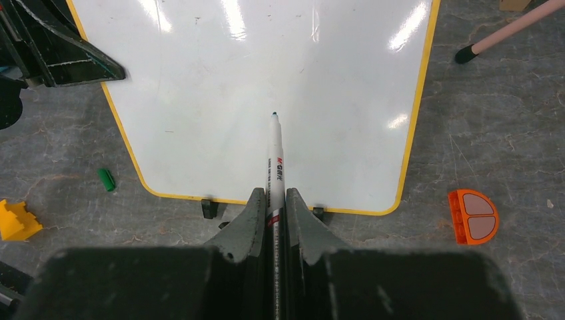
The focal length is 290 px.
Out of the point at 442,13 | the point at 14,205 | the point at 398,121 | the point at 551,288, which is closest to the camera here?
the point at 398,121

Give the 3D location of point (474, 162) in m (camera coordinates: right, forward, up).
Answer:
(0.252, 0.372, -0.001)

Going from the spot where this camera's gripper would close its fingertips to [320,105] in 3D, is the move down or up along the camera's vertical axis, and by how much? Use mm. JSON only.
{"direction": "up", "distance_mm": 73}

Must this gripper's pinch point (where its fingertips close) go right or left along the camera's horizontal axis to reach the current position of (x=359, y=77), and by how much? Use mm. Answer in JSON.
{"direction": "right", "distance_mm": 73}

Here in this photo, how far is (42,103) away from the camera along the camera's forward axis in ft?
1.750

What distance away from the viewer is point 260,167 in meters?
0.350

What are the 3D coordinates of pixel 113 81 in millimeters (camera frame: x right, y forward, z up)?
(-190, 324, 90)

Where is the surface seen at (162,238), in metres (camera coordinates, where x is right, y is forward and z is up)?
(-0.174, 0.421, -0.113)

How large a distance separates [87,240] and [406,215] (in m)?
0.471

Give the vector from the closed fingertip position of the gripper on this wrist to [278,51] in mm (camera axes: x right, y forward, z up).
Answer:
(-1, 115, 118)

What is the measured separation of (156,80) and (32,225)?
1.164ft

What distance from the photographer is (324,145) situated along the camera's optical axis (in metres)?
0.314

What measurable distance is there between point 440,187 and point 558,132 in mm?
162

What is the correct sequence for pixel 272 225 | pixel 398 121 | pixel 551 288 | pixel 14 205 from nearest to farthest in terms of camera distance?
pixel 272 225 < pixel 398 121 < pixel 551 288 < pixel 14 205

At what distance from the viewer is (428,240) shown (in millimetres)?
358

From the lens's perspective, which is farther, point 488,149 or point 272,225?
point 488,149

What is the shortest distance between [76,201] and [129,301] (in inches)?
21.27

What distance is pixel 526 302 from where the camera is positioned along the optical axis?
324mm

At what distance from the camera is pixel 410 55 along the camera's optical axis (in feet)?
0.791

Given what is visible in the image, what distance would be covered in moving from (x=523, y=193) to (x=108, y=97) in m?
0.516

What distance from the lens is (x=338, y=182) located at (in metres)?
0.337

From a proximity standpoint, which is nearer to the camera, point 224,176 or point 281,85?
point 281,85

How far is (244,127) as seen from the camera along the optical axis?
322 millimetres

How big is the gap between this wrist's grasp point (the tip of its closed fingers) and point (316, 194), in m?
0.213

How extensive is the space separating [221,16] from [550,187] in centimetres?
42.6

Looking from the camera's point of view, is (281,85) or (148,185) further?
(148,185)

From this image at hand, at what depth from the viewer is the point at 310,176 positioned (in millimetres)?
342
